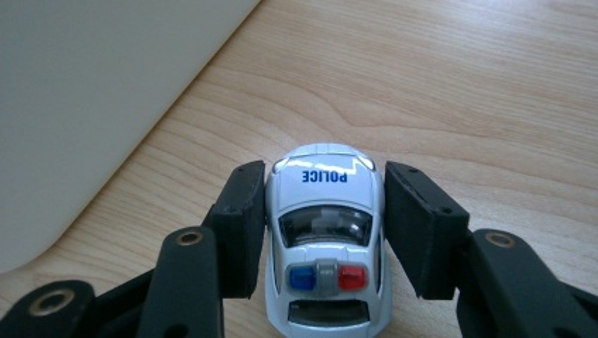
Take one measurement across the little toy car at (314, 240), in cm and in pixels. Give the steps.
True span ≈ 3.3 cm
Edges: (270, 240), (384, 240)
Span in pixels = 384 − 270 = 114 px
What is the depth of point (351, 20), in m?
0.174
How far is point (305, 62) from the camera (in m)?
0.166
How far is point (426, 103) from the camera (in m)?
0.146
